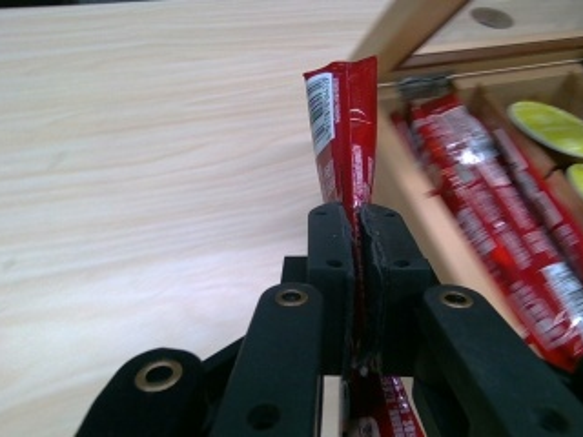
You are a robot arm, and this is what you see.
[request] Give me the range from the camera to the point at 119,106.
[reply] The distance from the camera to the point at 119,106 comes out to 31.4 cm.
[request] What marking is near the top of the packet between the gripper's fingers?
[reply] It has a white patch with a barcode on it.
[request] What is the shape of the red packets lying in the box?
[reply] They are long, narrow sticks.
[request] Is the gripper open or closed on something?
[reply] The gripper is closed on a red packet.
